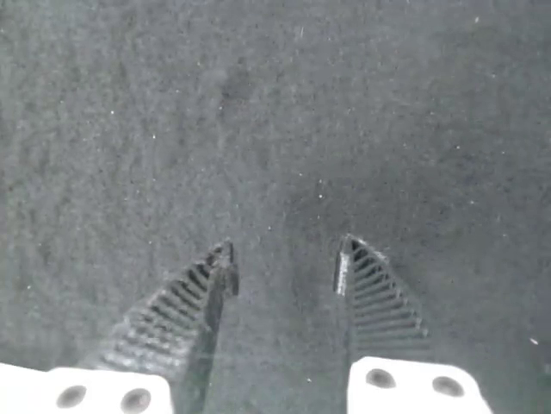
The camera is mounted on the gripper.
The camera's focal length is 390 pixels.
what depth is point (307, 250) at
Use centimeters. 14.8
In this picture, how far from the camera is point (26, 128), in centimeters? 15.4
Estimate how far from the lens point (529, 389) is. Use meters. 0.143
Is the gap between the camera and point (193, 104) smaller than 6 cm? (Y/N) N
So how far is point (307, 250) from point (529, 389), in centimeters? 9.6
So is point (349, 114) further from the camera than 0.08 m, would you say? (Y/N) Y
